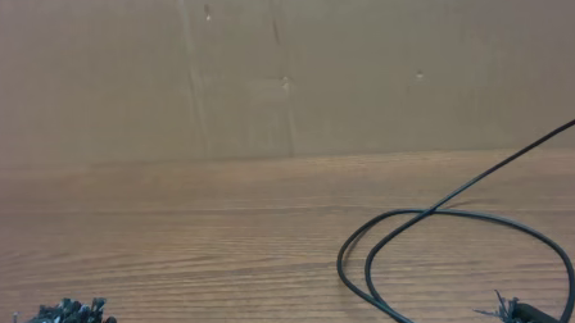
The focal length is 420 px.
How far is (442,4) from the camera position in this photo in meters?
0.520

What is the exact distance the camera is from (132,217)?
55.1 centimetres

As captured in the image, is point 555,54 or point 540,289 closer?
point 540,289

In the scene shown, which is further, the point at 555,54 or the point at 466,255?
the point at 555,54

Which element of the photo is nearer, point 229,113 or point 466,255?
point 466,255

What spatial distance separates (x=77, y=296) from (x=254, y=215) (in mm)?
203

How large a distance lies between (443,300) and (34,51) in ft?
2.330

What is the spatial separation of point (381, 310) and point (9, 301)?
371 mm

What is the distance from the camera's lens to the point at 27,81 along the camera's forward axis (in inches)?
28.28

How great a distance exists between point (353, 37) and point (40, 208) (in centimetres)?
51.4

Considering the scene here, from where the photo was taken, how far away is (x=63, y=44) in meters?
0.674

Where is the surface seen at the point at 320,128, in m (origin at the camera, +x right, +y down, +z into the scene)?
(0.050, -0.049, 0.626)

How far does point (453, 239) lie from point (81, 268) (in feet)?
1.305

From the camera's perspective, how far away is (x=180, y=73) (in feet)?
2.117

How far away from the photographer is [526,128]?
1.818ft

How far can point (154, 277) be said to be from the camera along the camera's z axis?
1.399 ft

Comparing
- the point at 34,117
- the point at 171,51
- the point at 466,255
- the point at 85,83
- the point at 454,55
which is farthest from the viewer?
the point at 34,117

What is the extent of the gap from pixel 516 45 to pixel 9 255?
679mm

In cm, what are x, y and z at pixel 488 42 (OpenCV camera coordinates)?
(25.7, -15.2, 52.4)

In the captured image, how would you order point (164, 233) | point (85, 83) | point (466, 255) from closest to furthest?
point (466, 255)
point (164, 233)
point (85, 83)

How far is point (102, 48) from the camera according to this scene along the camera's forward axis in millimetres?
659

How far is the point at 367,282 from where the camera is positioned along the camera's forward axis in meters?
0.368

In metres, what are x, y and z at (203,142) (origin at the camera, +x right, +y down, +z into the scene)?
(-0.136, -0.030, 0.686)
